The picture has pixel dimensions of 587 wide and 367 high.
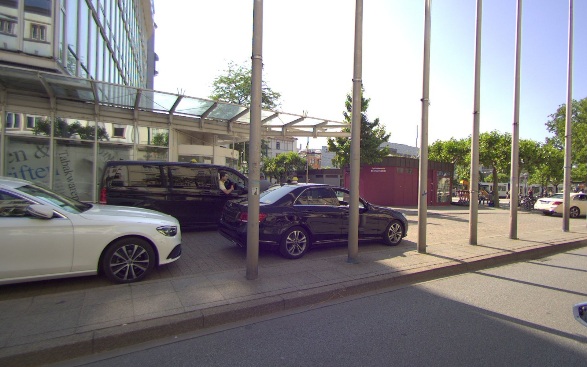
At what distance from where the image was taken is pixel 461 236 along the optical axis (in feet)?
27.1

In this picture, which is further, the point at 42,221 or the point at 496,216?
the point at 496,216

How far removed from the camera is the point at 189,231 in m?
8.06

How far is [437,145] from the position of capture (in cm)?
2796

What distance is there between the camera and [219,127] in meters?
14.0

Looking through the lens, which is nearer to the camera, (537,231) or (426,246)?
(426,246)

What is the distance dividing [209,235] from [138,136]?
274 inches

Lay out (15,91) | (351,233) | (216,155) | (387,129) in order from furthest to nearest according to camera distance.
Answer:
(387,129), (216,155), (15,91), (351,233)

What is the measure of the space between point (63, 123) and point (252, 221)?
1105 centimetres

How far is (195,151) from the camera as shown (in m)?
13.6

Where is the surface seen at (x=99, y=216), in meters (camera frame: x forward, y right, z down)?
(4.25, -2.77, 0.41)

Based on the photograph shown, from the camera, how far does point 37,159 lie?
36.4 ft

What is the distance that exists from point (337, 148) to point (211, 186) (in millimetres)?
11471

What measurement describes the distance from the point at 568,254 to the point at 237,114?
11.7 metres

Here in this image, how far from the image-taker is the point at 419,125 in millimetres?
6496

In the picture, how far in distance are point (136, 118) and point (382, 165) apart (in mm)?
15286

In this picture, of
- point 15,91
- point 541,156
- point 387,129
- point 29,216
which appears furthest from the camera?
point 541,156

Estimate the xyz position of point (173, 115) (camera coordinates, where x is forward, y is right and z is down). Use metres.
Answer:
(12.88, -5.23, -2.88)

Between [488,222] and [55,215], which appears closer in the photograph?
[55,215]

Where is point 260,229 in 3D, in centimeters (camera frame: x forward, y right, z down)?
(556, -65, 78)

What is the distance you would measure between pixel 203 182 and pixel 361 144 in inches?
457

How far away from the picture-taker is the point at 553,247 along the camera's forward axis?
26.2 feet

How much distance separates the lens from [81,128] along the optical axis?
42.0 feet
